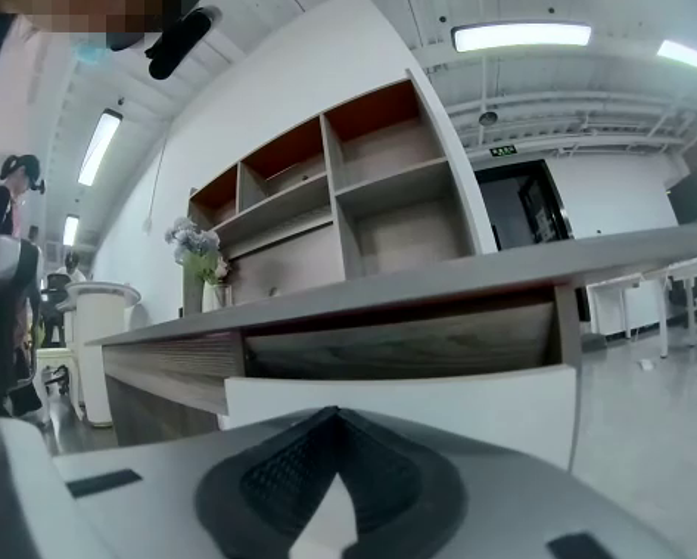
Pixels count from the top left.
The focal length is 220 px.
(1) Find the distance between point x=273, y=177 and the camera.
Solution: about 30.0 inches
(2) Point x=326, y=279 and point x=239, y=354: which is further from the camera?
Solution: point x=326, y=279
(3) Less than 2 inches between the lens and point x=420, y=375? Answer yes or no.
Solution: no
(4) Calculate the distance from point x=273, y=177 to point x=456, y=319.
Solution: about 32.7 inches
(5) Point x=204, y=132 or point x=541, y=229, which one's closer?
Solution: point x=204, y=132
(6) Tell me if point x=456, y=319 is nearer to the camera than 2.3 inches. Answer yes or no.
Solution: no
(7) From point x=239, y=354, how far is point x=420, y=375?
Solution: about 5.4 inches
